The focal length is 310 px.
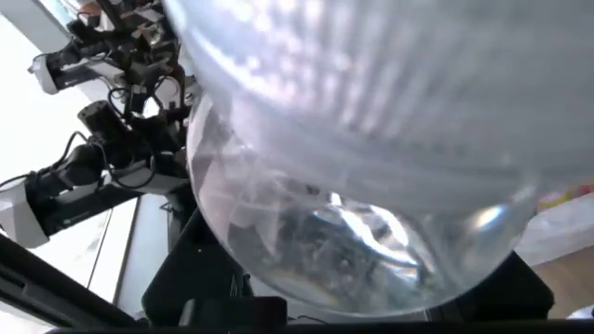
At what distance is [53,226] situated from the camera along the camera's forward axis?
64.4cm

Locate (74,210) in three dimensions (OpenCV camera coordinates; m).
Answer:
(-0.481, 0.094, 0.651)

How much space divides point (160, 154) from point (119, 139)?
0.085 m

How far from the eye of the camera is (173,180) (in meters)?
0.685

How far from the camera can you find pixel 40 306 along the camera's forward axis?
32.1cm

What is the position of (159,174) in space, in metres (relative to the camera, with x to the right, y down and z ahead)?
(-0.301, 0.016, 0.666)

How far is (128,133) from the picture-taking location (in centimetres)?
62.5

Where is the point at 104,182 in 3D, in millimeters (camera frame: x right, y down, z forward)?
(-417, 34, 656)

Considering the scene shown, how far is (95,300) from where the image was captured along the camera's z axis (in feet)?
1.169

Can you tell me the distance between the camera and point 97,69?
1.341 metres

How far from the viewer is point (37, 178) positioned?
59.9 cm

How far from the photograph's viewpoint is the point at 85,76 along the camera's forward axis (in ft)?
4.308

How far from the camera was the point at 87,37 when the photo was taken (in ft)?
4.142
